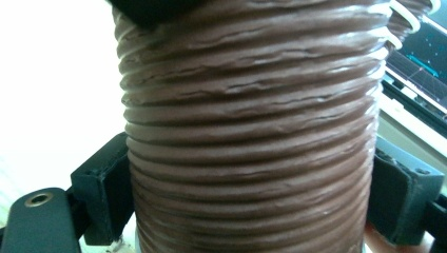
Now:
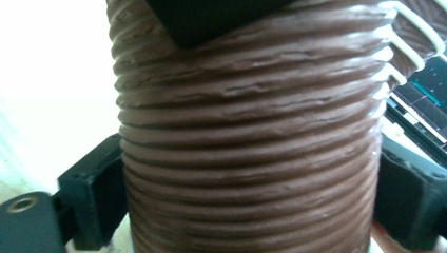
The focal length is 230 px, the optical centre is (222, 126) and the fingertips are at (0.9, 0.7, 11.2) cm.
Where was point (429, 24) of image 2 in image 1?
[405, 6]
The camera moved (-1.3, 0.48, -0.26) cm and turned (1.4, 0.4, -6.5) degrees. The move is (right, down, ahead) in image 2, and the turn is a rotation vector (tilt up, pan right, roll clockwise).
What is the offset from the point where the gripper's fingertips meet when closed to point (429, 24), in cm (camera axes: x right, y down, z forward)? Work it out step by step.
Match in image 1: (405, 6)
Lens distortion: small
With the camera's turn undone = (405, 6) rotated by (-1.4, -0.4, 6.5) degrees = (412, 35)
Parallax in x = 412 - 429 = -17 px
Pixels from centre = 412 - 222 = 190 px
Depth = (focal length * move right - pixels from centre * move ahead) / parallax = (230 * (-1.3) - 190 * (-0.26)) / (-17) = (-299 - (-49.4)) / (-17) = -249.6 / (-17) = 14.7 cm
Right of the camera = (x - centre x) * depth / focal length = (429 - 222) * 14.7 / 230 = 13.2 cm
Down from the camera = (y - centre y) * depth / focal length = (24 - 126) * 14.7 / 230 = -6.5 cm
Offset = (right, down, depth) - fingertips = (13.2, -6.5, 14.7) - (0.9, 0.7, 11.2) = (12.3, -7.2, 3.5) cm
Would the fingertips close on that exact spot? no
